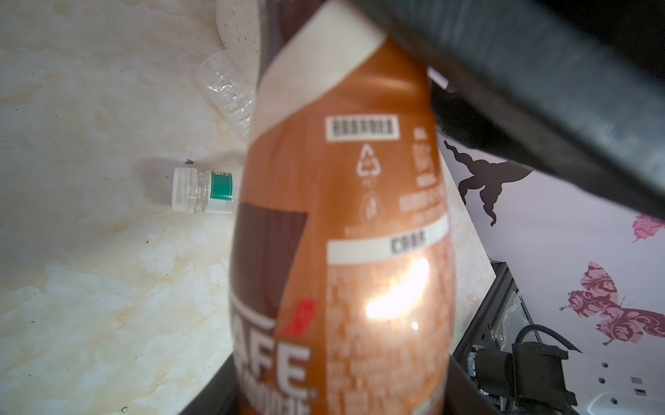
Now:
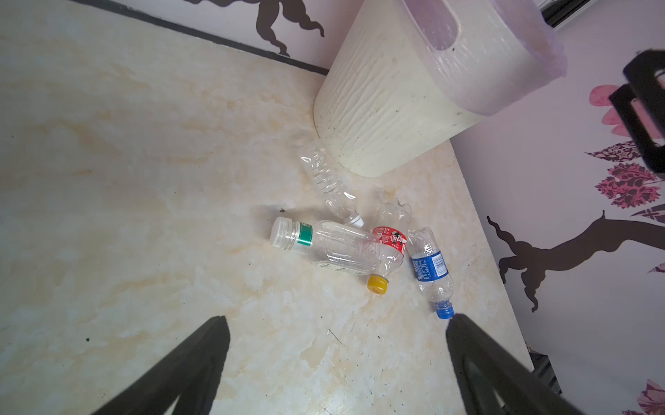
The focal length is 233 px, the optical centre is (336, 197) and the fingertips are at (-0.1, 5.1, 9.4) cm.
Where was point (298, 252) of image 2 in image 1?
[218, 210]
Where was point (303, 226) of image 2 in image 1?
[216, 175]
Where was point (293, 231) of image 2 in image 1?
[200, 185]
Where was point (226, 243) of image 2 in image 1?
[99, 220]
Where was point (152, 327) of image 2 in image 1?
out of view
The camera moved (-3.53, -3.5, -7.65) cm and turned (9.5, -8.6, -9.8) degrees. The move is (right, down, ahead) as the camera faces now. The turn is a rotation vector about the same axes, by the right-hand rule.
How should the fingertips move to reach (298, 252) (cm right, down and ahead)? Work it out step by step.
Same point in image 1: (218, 210)
Lens distortion: small
Corrected for the turn = (218, 210) rotated by (-9.5, 8.6, 9.8) degrees = (254, 231)
Disparity in x = 254 - 298 = -44 px
Pixels from centre = 254 - 336 = -82 px
Depth = (focal length · move right - pixels from centre · move ahead) / disparity = (233 · (-3.53) - (-82) · (-7.65)) / (-44) = (-822.49 - 627.3) / (-44) = -1449.79 / (-44) = 32.9 cm
Right of the camera ≈ -5.4 cm
Down from the camera ≈ 7.3 cm
From the fingertips = (right, down, depth) - fingertips = (-5.4, 7.3, 32.9) - (-0.1, 5.1, 9.4) = (-5.3, 2.2, 23.5) cm
Is that point where the fingertips would close? no
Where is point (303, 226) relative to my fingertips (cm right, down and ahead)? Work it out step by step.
Same point in image 1: (216, 175)
Lens distortion: small
Corrected for the turn = (216, 175) rotated by (-9.5, 8.6, 9.8) degrees = (260, 198)
Disparity in x = 260 - 303 = -43 px
Pixels from centre = 260 - 336 = -76 px
Depth = (focal length · move right - pixels from centre · move ahead) / disparity = (233 · (-3.53) - (-76) · (-7.65)) / (-43) = (-822.49 - 581.4) / (-43) = -1403.89 / (-43) = 32.6 cm
Right of the camera ≈ -4.6 cm
Down from the camera ≈ 3.8 cm
From the fingertips = (right, down, depth) - fingertips = (-4.6, 3.8, 32.6) - (-0.1, 5.1, 9.4) = (-4.5, -1.3, 23.2) cm
Is that point where the fingertips would close? no
